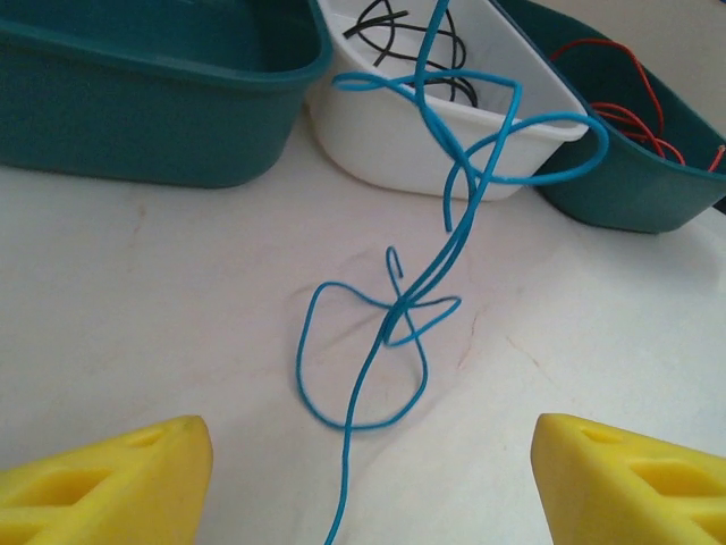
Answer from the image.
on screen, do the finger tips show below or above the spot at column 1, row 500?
above
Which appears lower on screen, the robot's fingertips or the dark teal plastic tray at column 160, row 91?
the robot's fingertips
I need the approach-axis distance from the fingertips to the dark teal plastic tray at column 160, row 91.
92 mm
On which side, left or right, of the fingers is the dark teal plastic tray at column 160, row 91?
left
